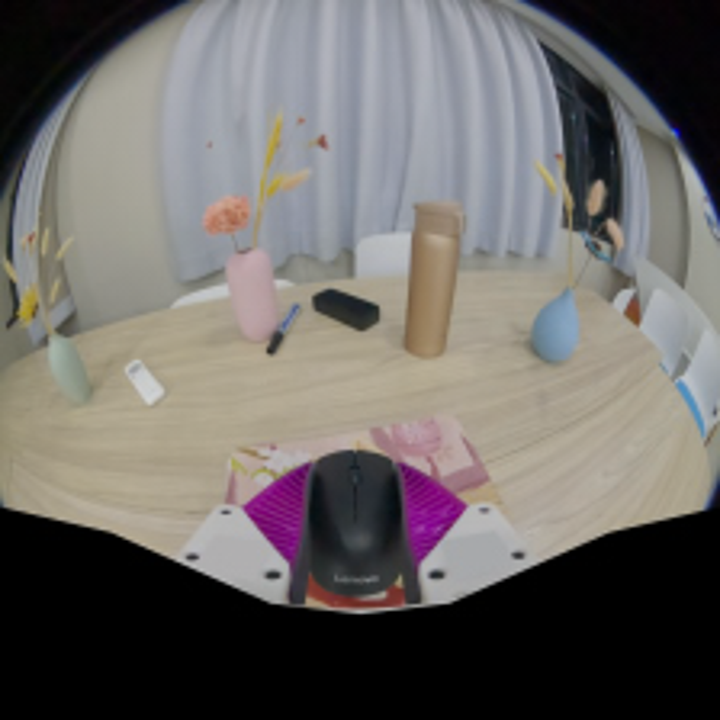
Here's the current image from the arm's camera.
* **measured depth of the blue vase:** 34.1 centimetres.
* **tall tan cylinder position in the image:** 432,278
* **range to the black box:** 45.9 centimetres.
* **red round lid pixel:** No red round lid visible.
